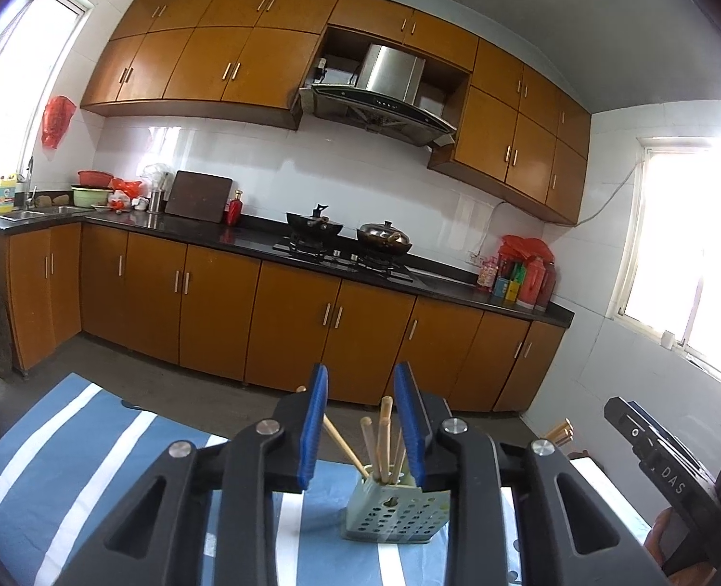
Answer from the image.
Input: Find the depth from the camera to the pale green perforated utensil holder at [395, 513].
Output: 26.4 centimeters
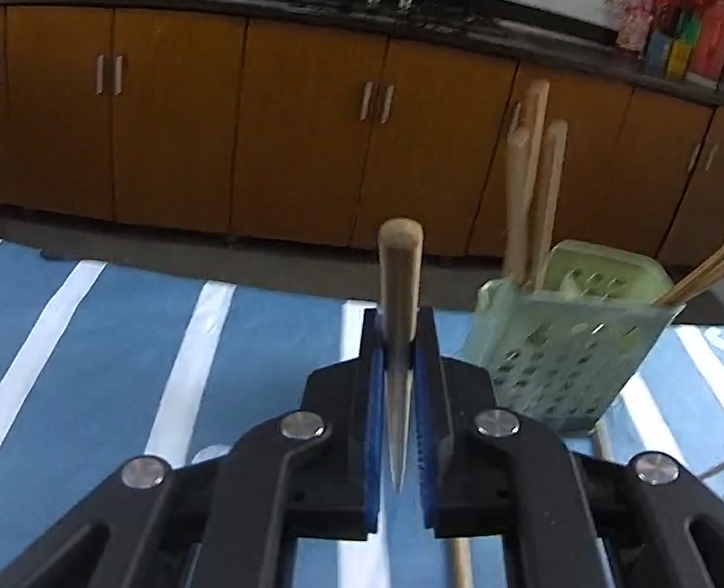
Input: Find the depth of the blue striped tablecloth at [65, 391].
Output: 33.4 centimeters
